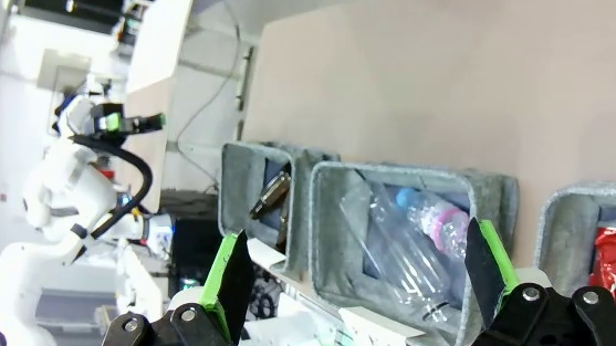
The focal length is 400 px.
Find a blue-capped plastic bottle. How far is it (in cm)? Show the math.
Location: (438, 218)
Opposite edges: (426, 234), (444, 200)
Size in pixels = sqrt((444 - 426)^2 + (234 - 200)^2) = 38 px
Actual size: about 5.0 cm
Depth = focal length * actual size / size in pixels = 400 * 5.0 / 38 = 52.6 cm
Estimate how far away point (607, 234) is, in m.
0.34
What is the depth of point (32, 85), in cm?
399.2
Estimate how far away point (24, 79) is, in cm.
389.7
